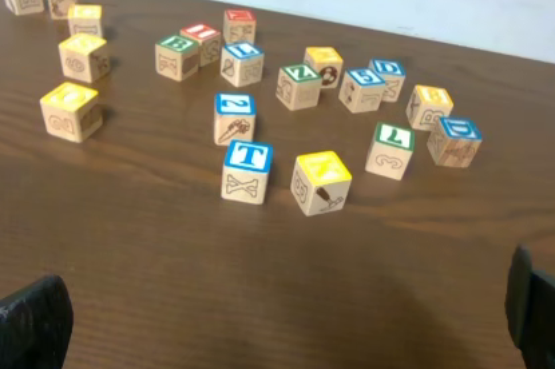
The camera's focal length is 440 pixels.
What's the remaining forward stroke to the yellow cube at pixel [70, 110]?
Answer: Looks like 217 millimeters.
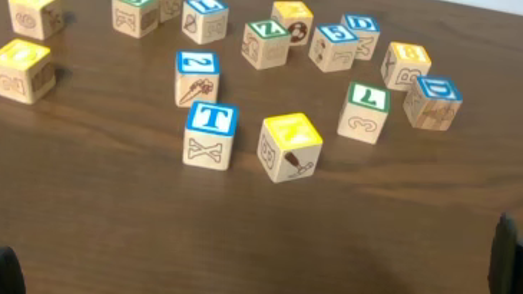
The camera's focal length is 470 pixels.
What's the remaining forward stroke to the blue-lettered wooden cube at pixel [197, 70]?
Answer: Looks like 239 millimeters.
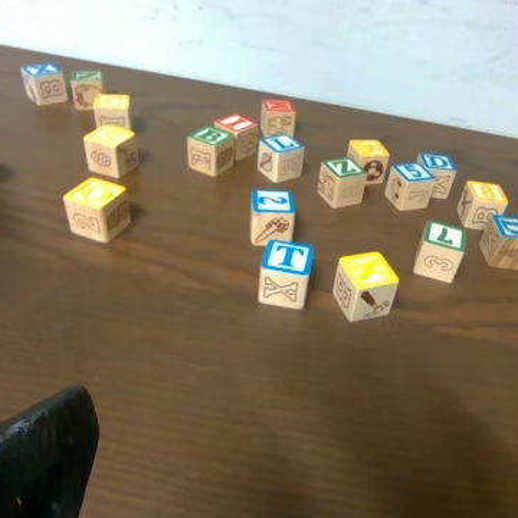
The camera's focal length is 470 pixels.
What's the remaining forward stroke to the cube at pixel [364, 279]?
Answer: Looks like 181 millimeters.
